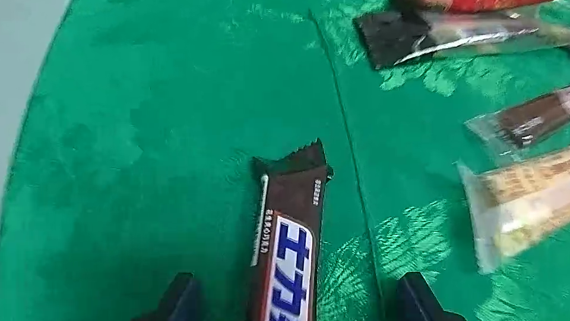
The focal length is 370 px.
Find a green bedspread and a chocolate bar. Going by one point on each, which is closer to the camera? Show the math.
Green bedspread: pixel (207, 45), depth: about 18.3 cm
Chocolate bar: pixel (283, 295), depth: about 10.5 cm
Depths: 10.5 < 18.3
Answer: chocolate bar
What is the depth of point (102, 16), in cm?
20.4
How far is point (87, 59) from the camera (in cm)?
18.3
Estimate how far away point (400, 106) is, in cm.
16.3
